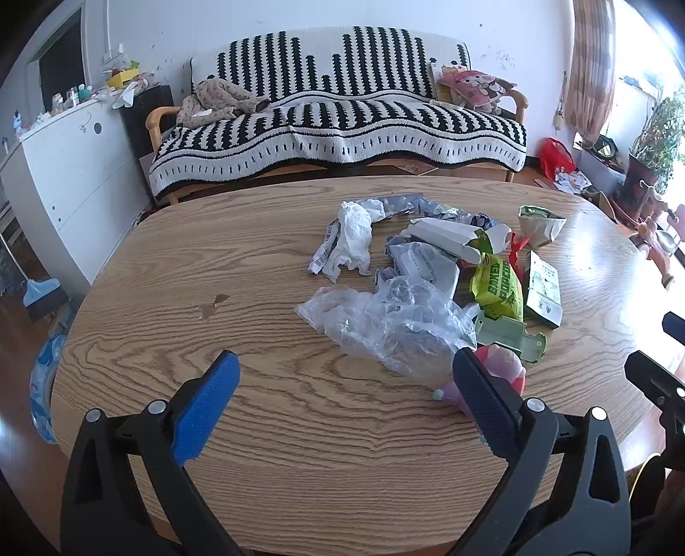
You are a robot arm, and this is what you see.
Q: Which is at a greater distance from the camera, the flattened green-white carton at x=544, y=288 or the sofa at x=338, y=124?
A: sofa
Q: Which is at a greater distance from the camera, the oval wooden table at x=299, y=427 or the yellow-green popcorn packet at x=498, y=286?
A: yellow-green popcorn packet
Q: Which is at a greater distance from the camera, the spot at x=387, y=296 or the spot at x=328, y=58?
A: spot at x=328, y=58
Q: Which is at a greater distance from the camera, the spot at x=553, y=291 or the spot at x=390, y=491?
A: spot at x=553, y=291
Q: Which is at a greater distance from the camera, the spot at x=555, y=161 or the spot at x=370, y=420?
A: spot at x=555, y=161
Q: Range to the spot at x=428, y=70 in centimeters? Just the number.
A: 105
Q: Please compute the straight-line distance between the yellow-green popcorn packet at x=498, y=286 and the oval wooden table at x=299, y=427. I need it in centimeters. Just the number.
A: 21
